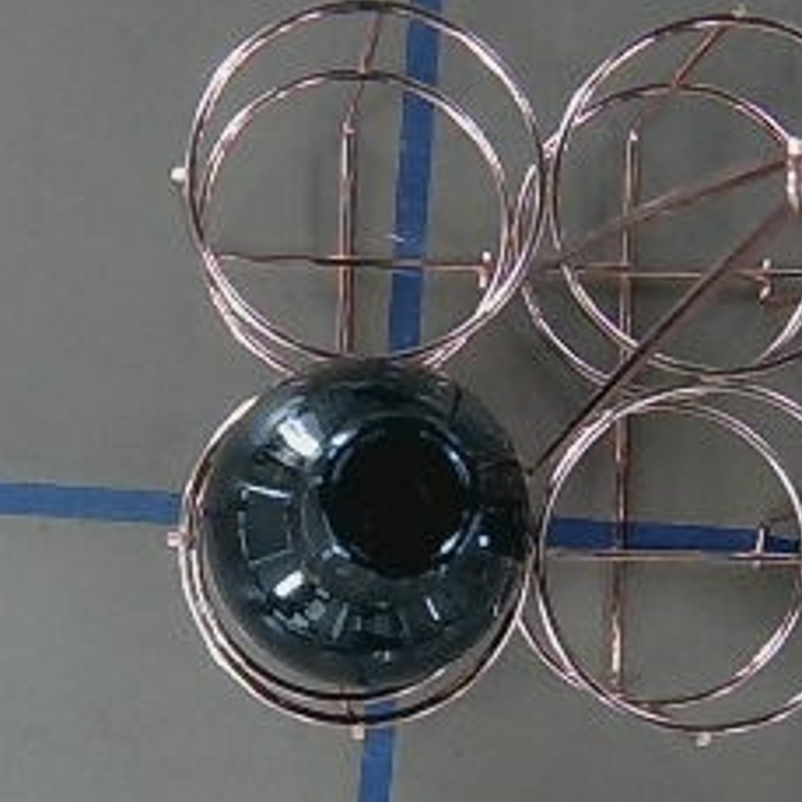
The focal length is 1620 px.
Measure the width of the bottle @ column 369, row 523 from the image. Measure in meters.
Maybe 0.070 meters.
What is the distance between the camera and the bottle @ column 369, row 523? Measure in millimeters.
Somewhere near 251 millimeters.
